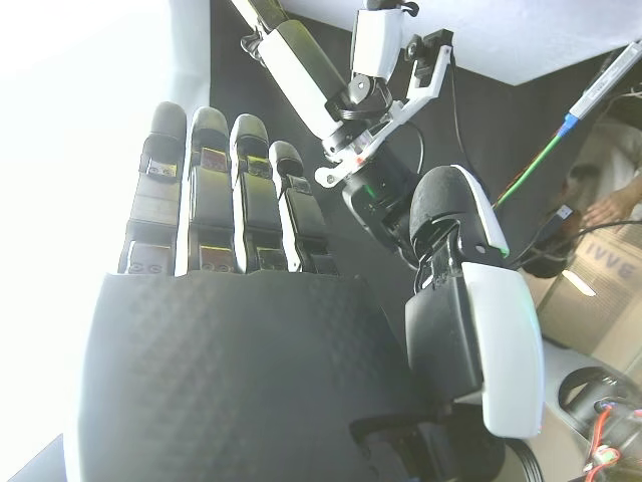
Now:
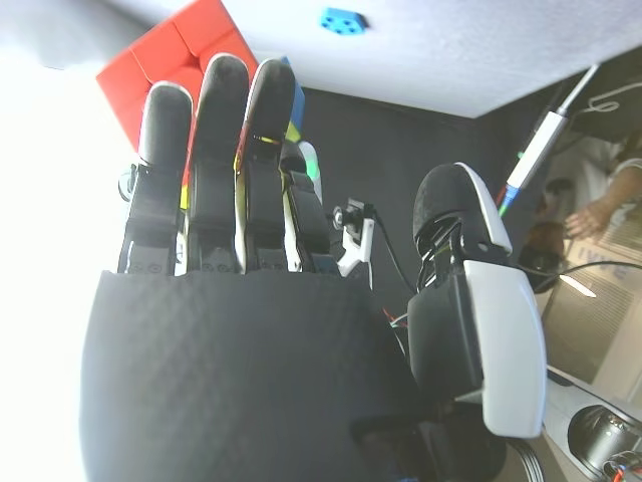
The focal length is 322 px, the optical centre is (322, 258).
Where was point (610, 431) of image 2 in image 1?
[600, 389]
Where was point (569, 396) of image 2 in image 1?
[566, 356]
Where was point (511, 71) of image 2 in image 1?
[567, 34]
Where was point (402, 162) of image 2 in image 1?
[433, 124]
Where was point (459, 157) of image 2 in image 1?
[491, 126]
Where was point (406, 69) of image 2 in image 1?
[460, 20]
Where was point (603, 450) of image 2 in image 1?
[590, 403]
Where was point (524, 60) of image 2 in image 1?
[584, 22]
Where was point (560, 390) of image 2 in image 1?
[558, 351]
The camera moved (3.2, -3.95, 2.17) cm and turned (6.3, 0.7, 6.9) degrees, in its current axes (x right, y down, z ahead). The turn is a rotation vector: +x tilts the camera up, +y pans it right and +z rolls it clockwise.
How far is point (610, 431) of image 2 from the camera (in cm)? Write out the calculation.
Match in image 1: (600, 389)
Lens distortion: too large to triangulate
Estimated depth: about 35.9 cm
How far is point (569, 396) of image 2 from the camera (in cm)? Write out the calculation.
Match in image 1: (566, 356)
Lens distortion: too large to triangulate
Estimated depth: about 41.6 cm
